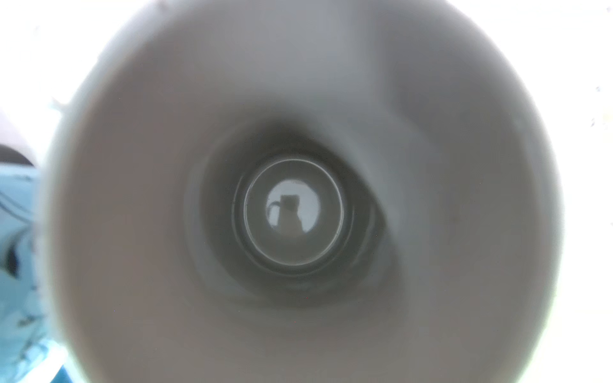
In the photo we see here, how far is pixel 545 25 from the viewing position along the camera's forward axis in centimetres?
16.5

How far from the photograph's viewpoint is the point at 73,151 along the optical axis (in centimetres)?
6.0

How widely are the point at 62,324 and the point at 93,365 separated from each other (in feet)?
0.041

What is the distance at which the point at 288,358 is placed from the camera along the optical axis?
0.068 m

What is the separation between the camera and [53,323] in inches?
2.08

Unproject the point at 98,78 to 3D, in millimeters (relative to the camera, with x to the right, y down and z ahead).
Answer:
(-58, -33, 61)

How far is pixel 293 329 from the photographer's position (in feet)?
0.266

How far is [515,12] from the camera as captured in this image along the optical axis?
164 mm

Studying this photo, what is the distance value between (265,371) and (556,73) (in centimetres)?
27.9

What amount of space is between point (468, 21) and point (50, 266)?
125mm

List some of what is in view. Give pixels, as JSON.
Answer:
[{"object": "grey mug", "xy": [291, 212]}]

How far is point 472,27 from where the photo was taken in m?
0.058

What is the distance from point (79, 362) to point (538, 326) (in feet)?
0.392

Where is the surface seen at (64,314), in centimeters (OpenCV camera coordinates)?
(-6.0, 2.6, 5.4)

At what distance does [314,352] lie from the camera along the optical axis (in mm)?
69
